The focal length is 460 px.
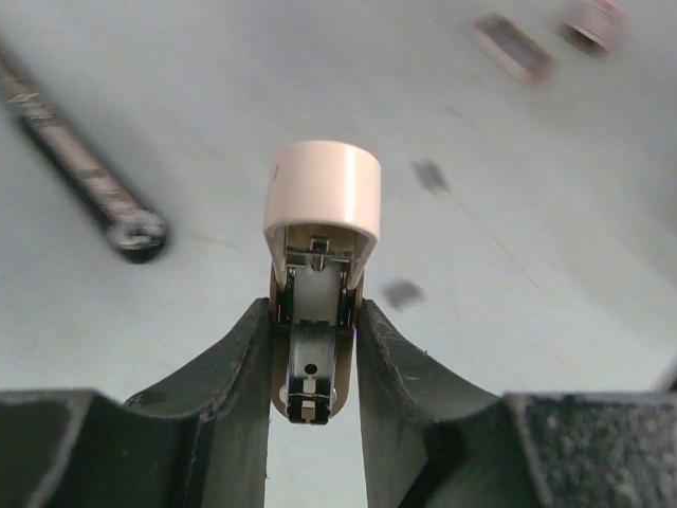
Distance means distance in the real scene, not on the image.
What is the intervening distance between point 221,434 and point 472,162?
13.67 inches

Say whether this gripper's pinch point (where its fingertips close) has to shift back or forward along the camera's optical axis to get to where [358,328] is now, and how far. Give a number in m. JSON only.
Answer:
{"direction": "back", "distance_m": 0.020}

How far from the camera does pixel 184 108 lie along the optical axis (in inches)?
13.80

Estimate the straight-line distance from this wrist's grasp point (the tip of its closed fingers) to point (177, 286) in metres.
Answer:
0.170

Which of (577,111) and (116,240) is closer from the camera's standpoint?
(116,240)

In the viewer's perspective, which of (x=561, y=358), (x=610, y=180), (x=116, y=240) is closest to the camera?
(x=116, y=240)

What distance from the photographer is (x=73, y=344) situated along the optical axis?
0.262 meters

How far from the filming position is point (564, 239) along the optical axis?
13.94 inches

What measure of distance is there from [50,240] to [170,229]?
0.250 ft

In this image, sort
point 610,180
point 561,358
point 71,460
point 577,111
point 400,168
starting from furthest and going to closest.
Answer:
point 577,111 → point 610,180 → point 400,168 → point 561,358 → point 71,460

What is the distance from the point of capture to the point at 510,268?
0.335 metres

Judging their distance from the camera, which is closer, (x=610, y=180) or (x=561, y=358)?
(x=561, y=358)

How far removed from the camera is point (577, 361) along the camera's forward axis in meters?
0.312

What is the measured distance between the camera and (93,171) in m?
0.284

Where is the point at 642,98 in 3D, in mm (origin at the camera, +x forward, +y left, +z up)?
(439, -288, 147)

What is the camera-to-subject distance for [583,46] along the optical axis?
1.507 ft

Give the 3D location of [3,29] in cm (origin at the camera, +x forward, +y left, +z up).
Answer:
(35.6, 27.3, 18.3)

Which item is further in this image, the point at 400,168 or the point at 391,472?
the point at 400,168

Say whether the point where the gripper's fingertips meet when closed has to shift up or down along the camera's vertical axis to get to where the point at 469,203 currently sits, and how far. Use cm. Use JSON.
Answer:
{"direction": "up", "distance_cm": 5.7}

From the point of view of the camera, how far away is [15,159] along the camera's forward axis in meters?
0.308

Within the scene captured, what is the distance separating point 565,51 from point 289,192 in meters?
0.454

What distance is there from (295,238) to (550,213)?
0.301 metres

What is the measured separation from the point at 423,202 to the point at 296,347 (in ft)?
0.772

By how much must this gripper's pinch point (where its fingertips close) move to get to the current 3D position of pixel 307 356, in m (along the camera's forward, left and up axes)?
(-0.013, 0.002, -0.012)

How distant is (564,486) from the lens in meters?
0.030

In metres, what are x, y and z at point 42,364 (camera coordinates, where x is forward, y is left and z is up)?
(0.255, 0.172, -0.064)

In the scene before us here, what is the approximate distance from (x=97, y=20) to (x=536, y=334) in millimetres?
429
